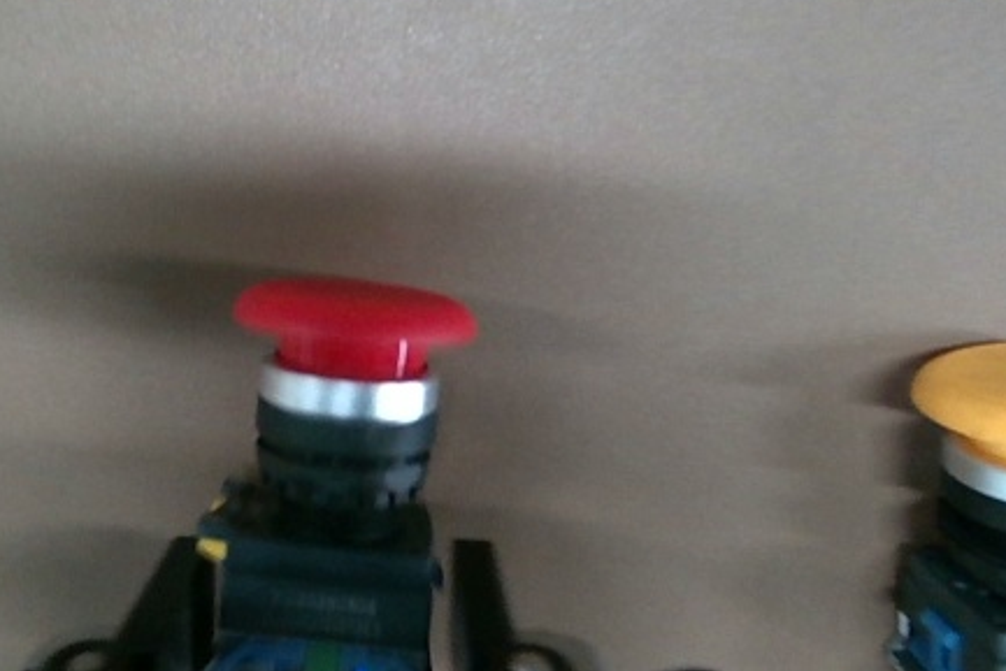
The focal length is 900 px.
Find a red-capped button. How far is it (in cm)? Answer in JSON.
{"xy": [335, 326], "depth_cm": 13.4}
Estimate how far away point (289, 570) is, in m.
0.136
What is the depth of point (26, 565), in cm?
16.9
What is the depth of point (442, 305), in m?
0.143
